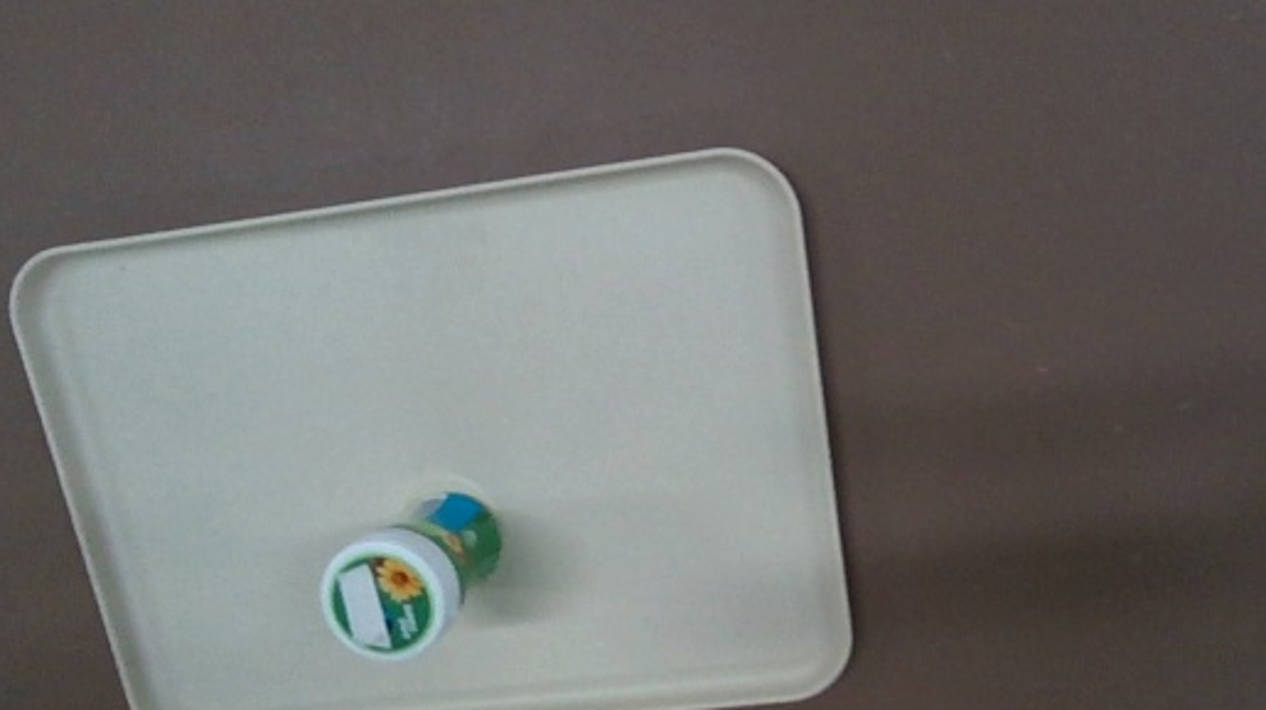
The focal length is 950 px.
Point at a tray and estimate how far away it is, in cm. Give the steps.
Position in the image: (578, 350)
Opposite edges: (71, 510), (825, 415)
Apparent span = √((825 - 71)² + (510 - 415)²) = 760 px
Actual span ≈ 38.4 cm
Distance = focal length × actual span / apparent span = 950 × 38.4 / 760 = 48.0 cm
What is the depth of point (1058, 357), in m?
0.44
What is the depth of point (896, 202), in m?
0.43
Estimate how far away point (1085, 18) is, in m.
0.41
